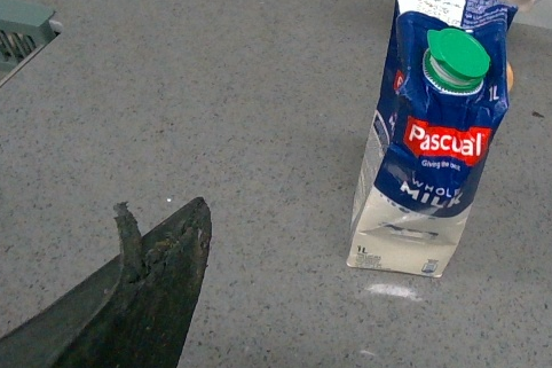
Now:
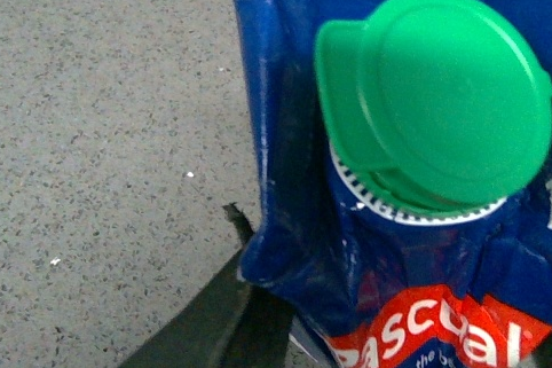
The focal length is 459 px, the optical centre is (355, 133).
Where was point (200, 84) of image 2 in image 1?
[307, 121]
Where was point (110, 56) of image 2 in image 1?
[254, 99]
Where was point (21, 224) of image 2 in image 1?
[196, 179]
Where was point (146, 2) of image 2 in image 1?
[277, 72]
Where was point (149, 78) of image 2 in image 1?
[276, 113]
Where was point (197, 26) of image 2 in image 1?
[308, 89]
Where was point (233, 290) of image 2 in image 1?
on the gripper
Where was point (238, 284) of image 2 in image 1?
on the gripper
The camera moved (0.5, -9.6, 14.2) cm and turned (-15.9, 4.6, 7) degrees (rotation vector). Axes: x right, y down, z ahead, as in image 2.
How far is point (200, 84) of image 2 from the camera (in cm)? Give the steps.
Same point in image 1: (307, 121)
Lens distortion: small
Corrected for the turn = (307, 121) rotated by (15.9, -4.6, -7) degrees = (257, -3)
Parallax in y = -3 − 84 = -87 px
Pixels from centre = -3 − 133 = -136 px
Depth = (focal length × move down − pixels from centre × move ahead) ÷ parallax = (459 × (-9.6) − (-136) × 14.2) ÷ (-87) = (-4406.4 − (-1931.2)) ÷ (-87) = -2475.2 ÷ (-87) = 28.5 cm
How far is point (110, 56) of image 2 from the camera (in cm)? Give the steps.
Same point in image 1: (254, 99)
Lens distortion: small
Corrected for the turn = (254, 99) rotated by (15.9, -4.6, -7) degrees = (195, -21)
Parallax in x = 195 − 110 = 85 px
Pixels from centre = 195 − 355 = -160 px
Depth = (focal length × move right − pixels from centre × move ahead) ÷ parallax = (459 × 0.5 − (-160) × 14.2) ÷ 85 = (229.5 − (-2272)) ÷ 85 = 2501.5 ÷ 85 = 29.4 cm
